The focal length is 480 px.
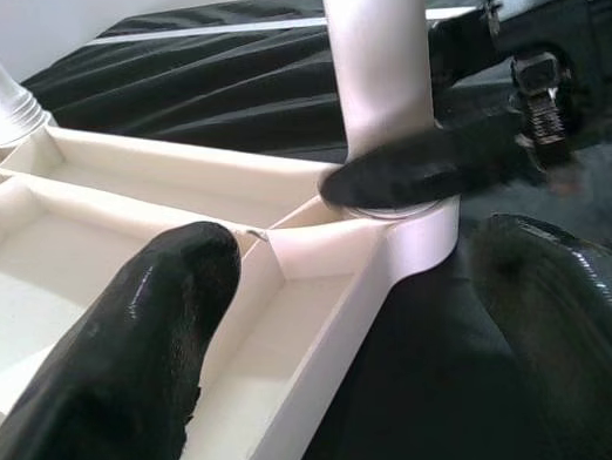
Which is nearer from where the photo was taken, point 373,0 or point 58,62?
point 373,0

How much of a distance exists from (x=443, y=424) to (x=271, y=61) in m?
0.37

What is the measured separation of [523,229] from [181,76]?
1.437 ft

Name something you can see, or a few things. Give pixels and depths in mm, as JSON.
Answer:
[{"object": "table", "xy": [325, 336], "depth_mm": 171}]

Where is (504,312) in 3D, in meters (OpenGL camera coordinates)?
(0.038, -0.016, -0.090)

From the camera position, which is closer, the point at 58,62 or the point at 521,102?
the point at 521,102

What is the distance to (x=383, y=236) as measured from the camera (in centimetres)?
20.5

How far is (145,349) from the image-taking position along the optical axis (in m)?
0.06

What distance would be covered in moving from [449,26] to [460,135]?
4.8cm

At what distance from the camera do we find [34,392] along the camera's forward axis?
6.0 centimetres

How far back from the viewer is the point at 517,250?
84mm

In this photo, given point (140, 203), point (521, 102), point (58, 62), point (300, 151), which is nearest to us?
point (521, 102)

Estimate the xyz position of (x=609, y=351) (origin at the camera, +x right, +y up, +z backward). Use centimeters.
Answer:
(3.9, -1.6, -6.1)

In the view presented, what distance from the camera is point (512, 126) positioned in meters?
0.17

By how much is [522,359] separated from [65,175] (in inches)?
13.62

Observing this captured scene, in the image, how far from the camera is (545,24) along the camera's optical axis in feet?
0.50

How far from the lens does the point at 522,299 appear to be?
0.08m

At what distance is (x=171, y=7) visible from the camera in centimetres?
80.0
